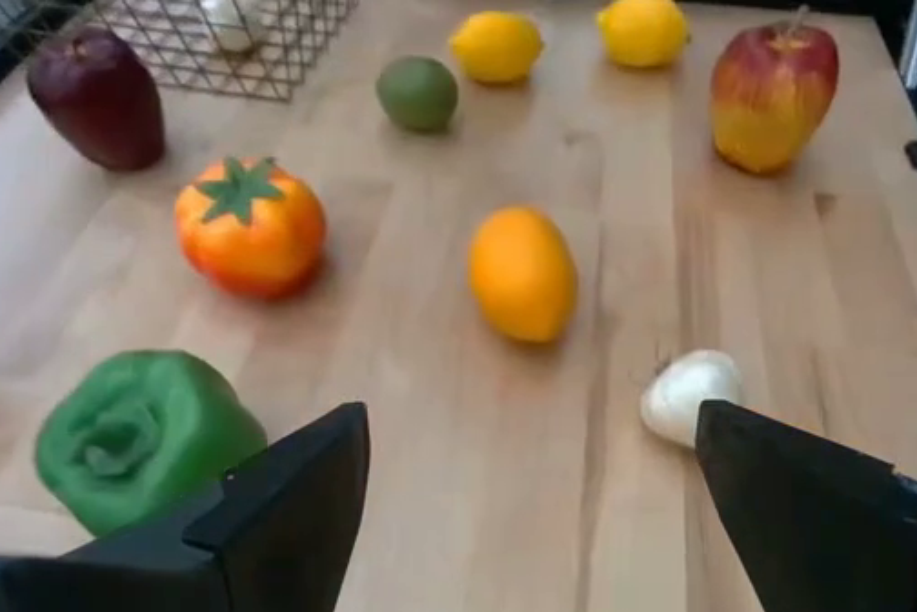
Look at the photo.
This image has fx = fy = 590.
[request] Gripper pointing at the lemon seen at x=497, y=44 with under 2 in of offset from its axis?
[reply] no
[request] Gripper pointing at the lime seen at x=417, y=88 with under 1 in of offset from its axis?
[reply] no
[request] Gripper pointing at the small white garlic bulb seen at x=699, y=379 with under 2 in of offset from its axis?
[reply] no
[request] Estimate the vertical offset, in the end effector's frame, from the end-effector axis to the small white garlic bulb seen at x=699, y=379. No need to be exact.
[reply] It's 2 in down in the gripper's frame.
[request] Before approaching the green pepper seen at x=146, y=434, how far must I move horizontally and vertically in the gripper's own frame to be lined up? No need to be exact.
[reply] Shift 5 in left and 2 in down.
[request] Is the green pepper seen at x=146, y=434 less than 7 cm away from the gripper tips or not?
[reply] no
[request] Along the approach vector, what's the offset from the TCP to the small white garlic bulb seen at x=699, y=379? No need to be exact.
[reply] I'd say 6 in.
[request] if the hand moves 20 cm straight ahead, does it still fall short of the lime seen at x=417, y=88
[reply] yes
